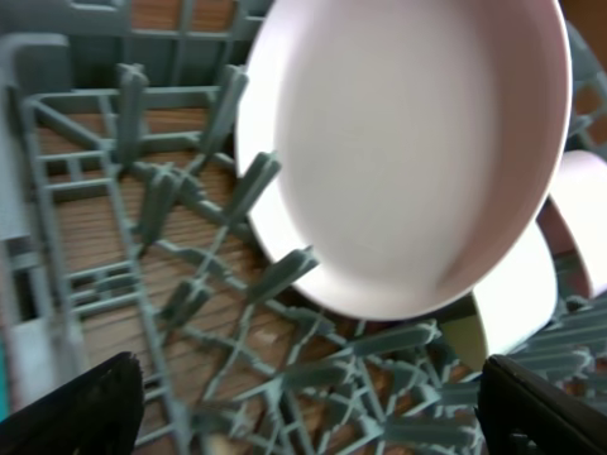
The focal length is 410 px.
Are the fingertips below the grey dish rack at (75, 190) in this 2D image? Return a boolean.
True
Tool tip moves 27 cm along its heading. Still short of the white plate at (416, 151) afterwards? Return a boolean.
False
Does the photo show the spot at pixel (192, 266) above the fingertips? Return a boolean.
True
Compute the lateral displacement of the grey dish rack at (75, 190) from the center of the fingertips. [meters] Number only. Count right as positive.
-0.133
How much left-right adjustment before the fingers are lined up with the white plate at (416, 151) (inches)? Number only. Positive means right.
+1.9
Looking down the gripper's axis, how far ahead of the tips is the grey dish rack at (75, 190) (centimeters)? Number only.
14.4
